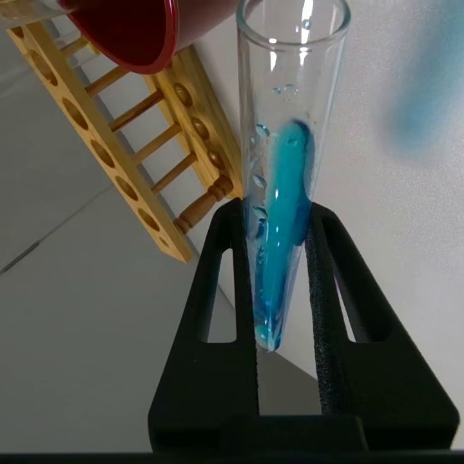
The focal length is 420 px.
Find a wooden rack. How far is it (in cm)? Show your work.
Position in the image: (181, 89)
Edge pixels: (90, 151), (204, 71)
Size in the image = √((204 − 90)² + (151 − 71)²) = 139 px
Actual size ≈ 9.3 cm
Distance = focal length × actual size ÷ size in the image = 420 × 9.3 ÷ 139 = 28.1 cm
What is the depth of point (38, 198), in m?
0.455
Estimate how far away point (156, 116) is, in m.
0.387
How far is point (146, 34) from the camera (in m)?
0.157
